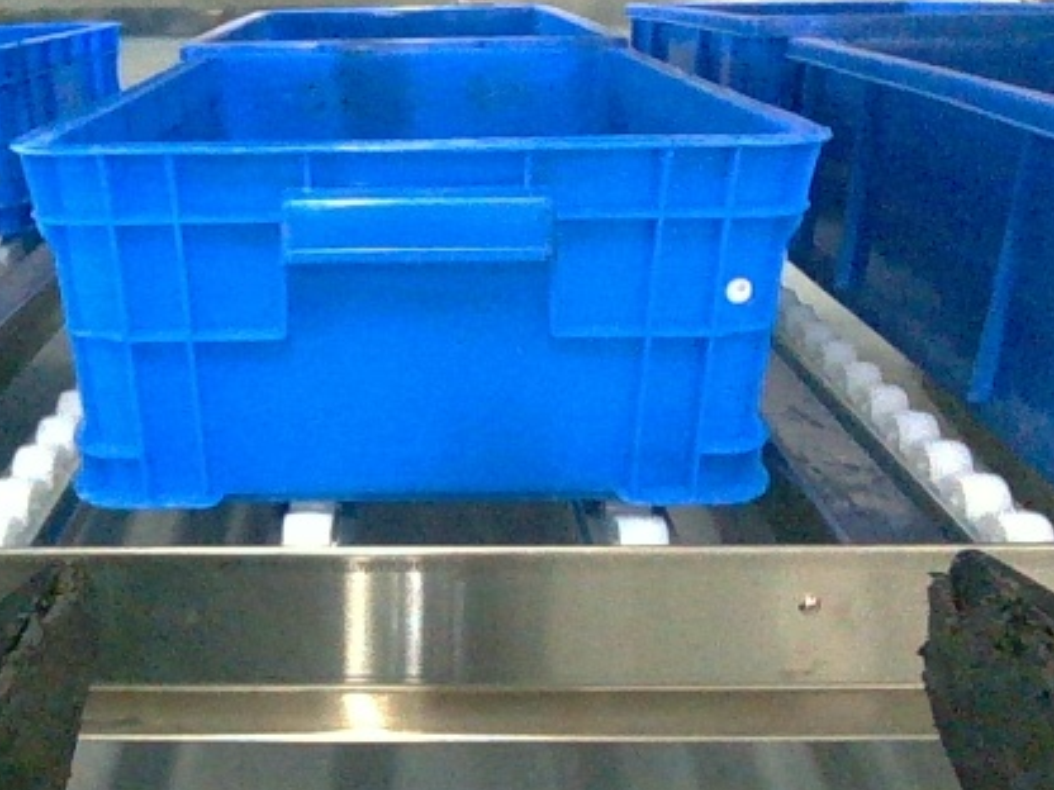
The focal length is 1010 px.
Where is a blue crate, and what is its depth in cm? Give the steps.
Position in the image: (419, 277)
Opposite edges: (55, 259), (787, 252)
Span in the image = sqrt((787 - 55)^2 + (259 - 252)^2) = 732 px
Actual span ≈ 29.4 cm
Distance from the camera = focal length * actual span / span in the image = 1010 * 29.4 / 732 = 40.6 cm
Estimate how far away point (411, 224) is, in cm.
38.0
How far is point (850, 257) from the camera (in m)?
0.70
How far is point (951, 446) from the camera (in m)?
0.49
